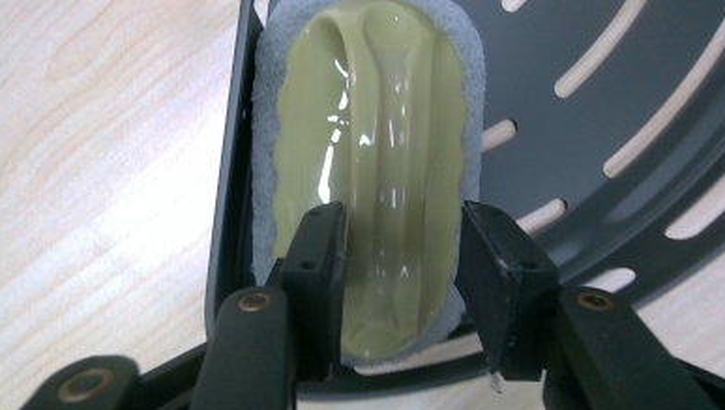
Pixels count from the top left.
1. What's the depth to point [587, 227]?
about 17.4 cm
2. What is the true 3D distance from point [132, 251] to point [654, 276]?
about 19.9 cm
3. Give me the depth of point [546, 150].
about 17.0 cm
